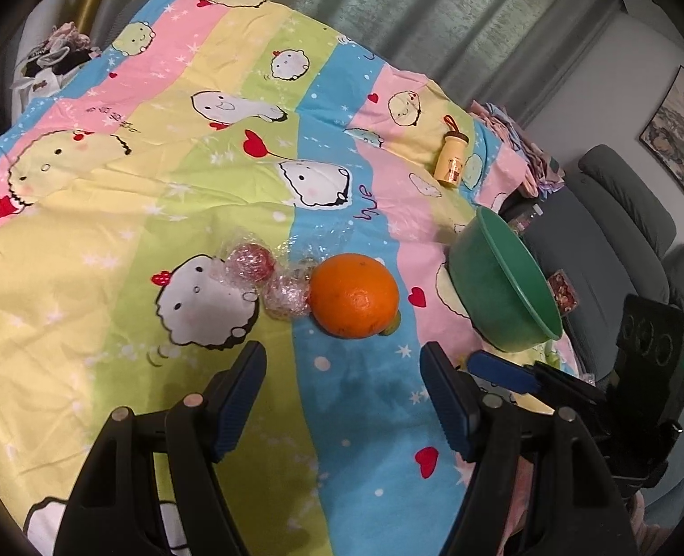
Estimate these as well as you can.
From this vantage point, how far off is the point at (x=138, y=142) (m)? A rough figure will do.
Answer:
The camera is 0.21 m from the point at (x=138, y=142).
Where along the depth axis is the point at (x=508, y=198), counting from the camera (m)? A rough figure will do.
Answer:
The depth is 0.81 m.
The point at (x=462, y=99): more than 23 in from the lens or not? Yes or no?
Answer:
yes
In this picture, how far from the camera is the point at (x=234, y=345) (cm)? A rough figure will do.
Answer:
Roughly 15 cm.
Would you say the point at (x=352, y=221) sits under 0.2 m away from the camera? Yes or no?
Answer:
no
